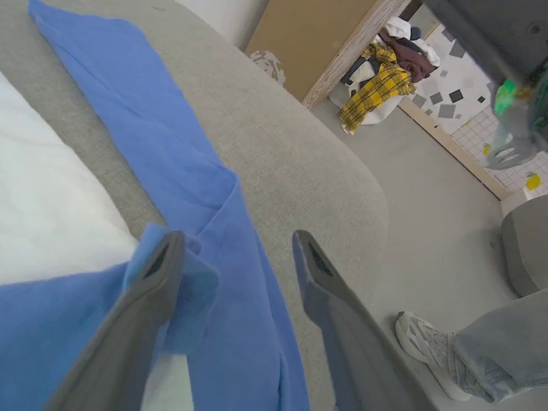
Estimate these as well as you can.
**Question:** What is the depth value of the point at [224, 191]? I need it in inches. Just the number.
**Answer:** 7.4

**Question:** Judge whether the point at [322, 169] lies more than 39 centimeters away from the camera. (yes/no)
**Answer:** no

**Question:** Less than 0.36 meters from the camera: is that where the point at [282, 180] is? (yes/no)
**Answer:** yes

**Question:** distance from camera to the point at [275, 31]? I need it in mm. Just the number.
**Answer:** 836

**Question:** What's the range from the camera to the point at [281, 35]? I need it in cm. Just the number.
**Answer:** 83.4

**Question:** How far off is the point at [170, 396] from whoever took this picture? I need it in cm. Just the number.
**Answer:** 12.4

